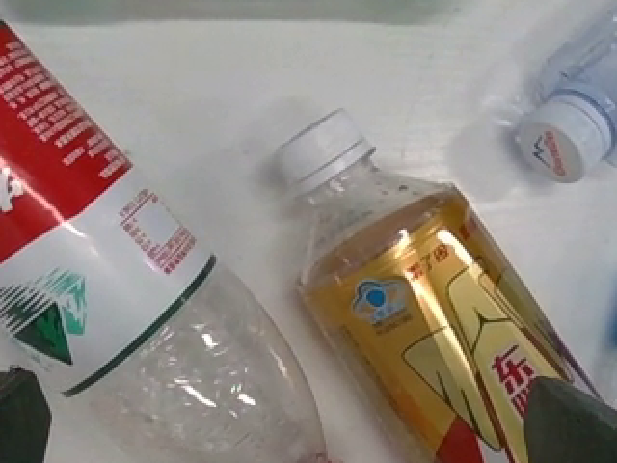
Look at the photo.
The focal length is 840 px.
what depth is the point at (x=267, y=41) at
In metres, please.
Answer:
Approximately 0.319 metres
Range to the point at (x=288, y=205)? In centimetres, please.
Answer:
Approximately 31.6 centimetres
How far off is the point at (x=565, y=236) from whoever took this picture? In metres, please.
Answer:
Approximately 0.364 metres
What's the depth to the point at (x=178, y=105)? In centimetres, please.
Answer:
Approximately 30.3 centimetres
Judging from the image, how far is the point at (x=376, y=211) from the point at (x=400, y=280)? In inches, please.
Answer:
Approximately 1.0 inches
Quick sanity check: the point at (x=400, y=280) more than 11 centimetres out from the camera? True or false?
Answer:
True
